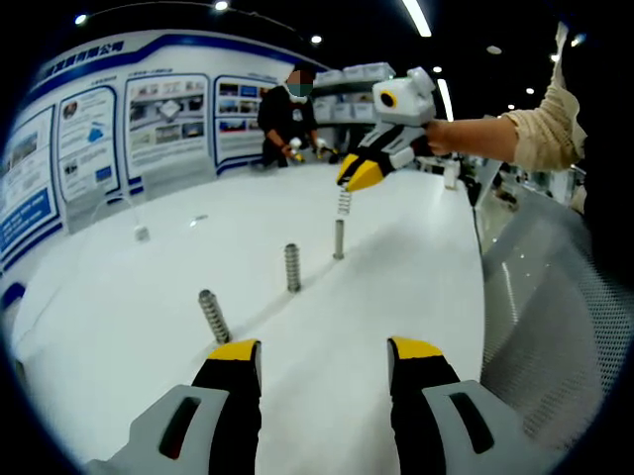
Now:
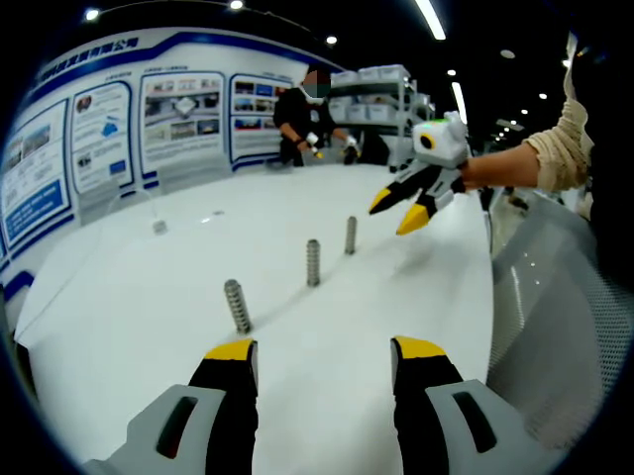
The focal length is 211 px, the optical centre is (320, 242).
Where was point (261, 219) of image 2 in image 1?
[243, 222]
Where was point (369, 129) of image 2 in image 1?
[355, 127]
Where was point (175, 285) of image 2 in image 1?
[157, 294]
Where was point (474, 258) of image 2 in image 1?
[462, 255]
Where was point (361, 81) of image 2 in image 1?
[345, 80]
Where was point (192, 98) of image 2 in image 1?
[177, 101]
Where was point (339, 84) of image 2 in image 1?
[323, 83]
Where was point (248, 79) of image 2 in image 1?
[232, 81]
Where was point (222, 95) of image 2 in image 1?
[206, 97]
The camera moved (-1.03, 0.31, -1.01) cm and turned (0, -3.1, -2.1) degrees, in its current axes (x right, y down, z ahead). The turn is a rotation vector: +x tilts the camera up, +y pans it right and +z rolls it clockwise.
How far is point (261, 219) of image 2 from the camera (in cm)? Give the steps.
Match in image 1: (243, 222)
Lens distortion: small
Without the rotation = (243, 222) rotated by (0, 3.1, 2.1) degrees = (256, 220)
Shift in x = 256 - 261 = -5 px, too small to triangulate
Depth ~ 45.8 cm
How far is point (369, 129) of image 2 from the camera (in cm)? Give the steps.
Match in image 1: (355, 127)
Lens distortion: too large to triangulate
Depth ~ 255.5 cm
